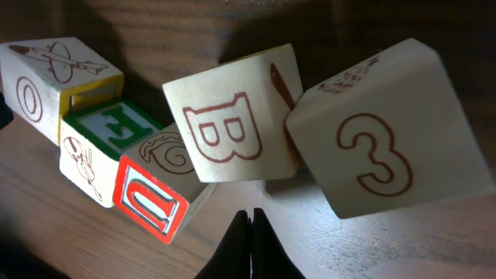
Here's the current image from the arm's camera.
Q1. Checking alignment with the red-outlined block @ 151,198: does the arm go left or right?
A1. left

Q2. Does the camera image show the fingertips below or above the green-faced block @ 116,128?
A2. below

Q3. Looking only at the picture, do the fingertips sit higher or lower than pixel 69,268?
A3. higher

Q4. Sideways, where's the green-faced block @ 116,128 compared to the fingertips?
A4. left 0.050 m

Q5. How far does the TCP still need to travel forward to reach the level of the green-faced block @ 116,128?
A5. about 0.019 m

